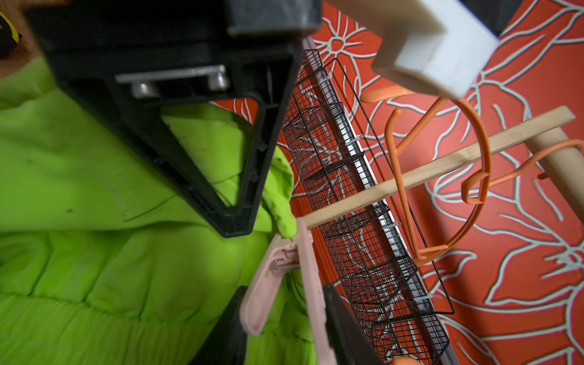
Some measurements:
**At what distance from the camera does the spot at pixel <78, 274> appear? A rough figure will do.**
0.10 m, roughly.

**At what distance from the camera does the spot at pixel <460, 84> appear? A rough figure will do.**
0.08 m, roughly.

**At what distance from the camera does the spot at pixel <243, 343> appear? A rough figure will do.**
0.08 m, roughly.

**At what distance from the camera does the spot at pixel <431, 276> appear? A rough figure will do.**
0.46 m, roughly.

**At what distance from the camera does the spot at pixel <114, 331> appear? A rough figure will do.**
0.09 m, roughly.

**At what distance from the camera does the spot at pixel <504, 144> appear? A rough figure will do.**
0.23 m, roughly.

